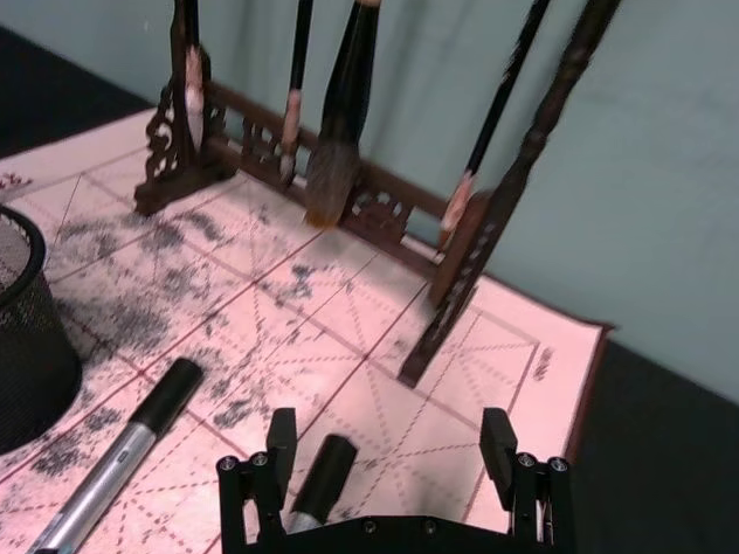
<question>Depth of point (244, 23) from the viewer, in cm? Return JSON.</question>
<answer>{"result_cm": 41.2}</answer>
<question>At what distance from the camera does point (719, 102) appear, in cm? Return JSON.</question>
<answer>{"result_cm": 28.2}</answer>
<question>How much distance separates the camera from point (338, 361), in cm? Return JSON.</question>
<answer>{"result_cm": 30.7}</answer>
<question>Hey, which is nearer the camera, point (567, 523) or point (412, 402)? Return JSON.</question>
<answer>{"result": "point (567, 523)"}</answer>
